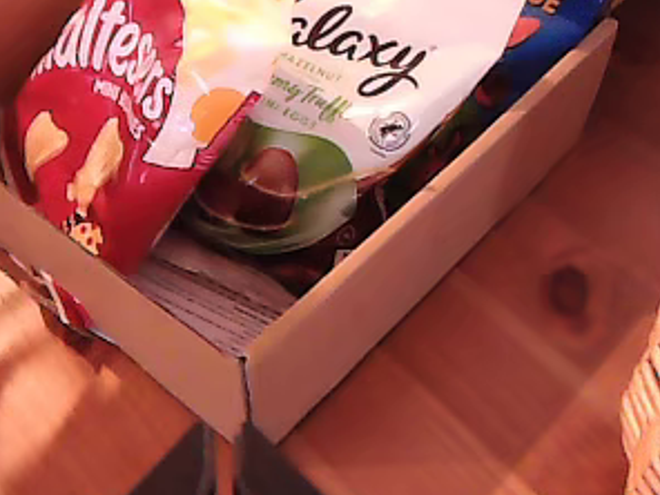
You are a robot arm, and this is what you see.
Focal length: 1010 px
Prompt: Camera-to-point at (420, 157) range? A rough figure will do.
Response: 37 centimeters.

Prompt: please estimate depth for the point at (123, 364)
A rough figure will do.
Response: 37 centimeters.

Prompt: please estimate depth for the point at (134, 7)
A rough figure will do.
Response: 35 centimeters.

